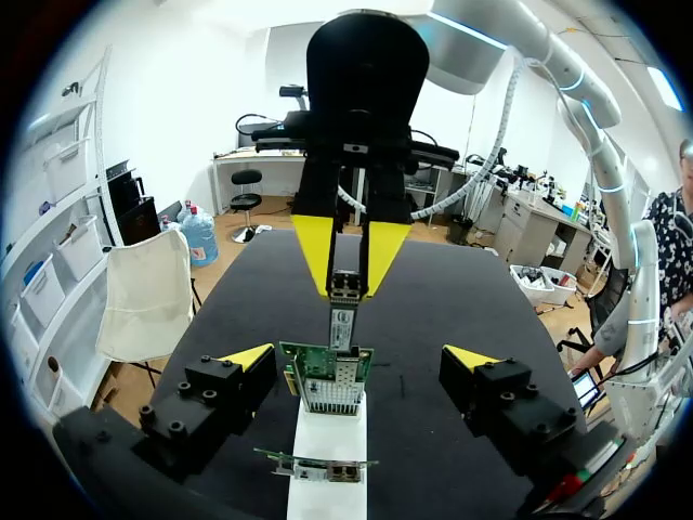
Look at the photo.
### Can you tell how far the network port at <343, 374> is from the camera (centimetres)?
Its depth is about 15.9 cm.

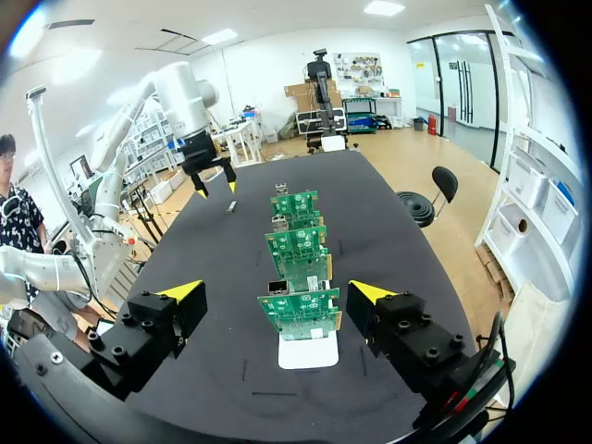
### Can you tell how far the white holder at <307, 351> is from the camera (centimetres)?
Its depth is about 20.9 cm.

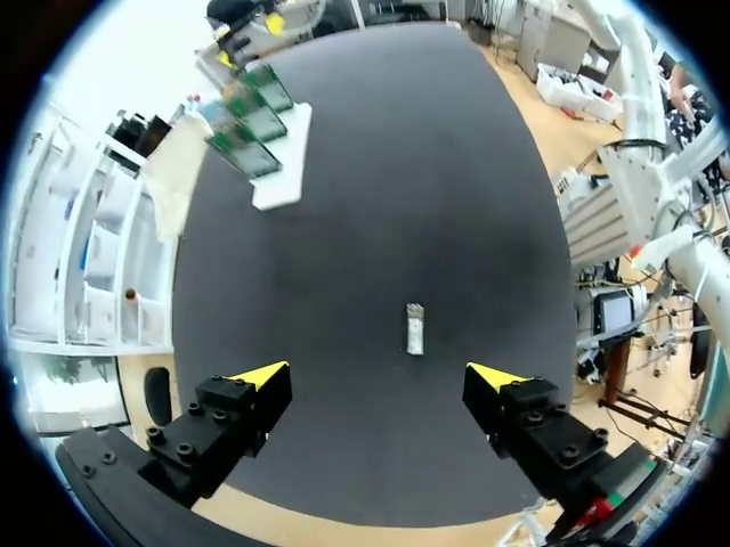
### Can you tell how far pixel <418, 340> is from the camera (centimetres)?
Its depth is about 25.9 cm.

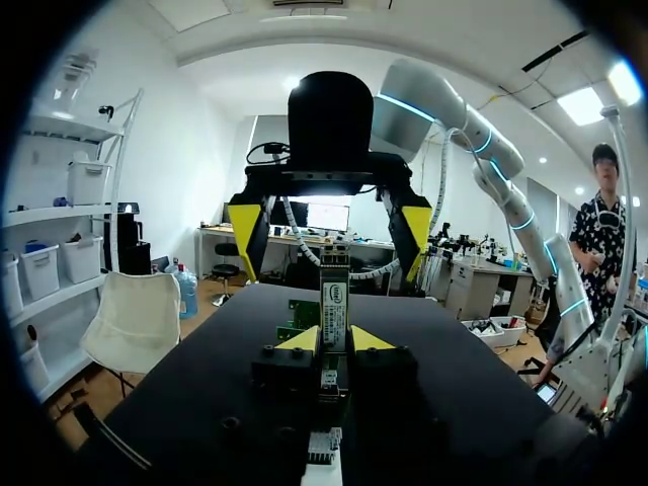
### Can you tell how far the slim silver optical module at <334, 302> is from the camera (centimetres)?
Its depth is about 10.7 cm.

